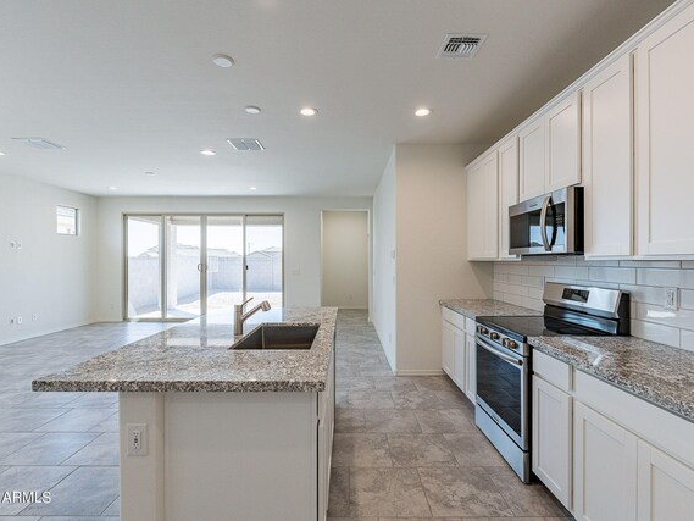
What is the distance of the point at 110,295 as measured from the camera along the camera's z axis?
24.1ft

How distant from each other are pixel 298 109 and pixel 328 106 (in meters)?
0.28

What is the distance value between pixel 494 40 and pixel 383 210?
10.5 feet

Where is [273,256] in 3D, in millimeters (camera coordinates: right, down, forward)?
(-1581, -80, 7425)

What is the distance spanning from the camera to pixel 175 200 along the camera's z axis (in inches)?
286

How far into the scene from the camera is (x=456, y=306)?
10.9 ft

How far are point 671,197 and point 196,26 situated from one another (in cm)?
256

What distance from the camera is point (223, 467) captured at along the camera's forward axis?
1.34 m

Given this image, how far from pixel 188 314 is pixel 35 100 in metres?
5.30

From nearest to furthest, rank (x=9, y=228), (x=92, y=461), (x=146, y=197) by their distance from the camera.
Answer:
(x=92, y=461) → (x=9, y=228) → (x=146, y=197)

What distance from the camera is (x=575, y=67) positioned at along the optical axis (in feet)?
7.87

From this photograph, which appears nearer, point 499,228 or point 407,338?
point 499,228

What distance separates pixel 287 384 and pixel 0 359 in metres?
5.57

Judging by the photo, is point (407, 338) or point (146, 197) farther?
point (146, 197)

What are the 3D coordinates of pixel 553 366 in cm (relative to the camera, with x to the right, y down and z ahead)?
(108, 56, 176)

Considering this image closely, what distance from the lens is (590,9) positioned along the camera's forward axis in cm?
182

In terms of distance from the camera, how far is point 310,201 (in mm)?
7279

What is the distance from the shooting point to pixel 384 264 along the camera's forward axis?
498 centimetres

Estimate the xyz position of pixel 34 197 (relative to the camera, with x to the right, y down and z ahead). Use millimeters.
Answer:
(-5309, -1081, 5908)

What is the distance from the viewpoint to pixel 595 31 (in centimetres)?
200

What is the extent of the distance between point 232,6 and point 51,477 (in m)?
2.99

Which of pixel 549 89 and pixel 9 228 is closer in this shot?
pixel 549 89

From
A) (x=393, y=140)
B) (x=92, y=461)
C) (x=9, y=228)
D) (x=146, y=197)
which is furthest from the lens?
(x=146, y=197)
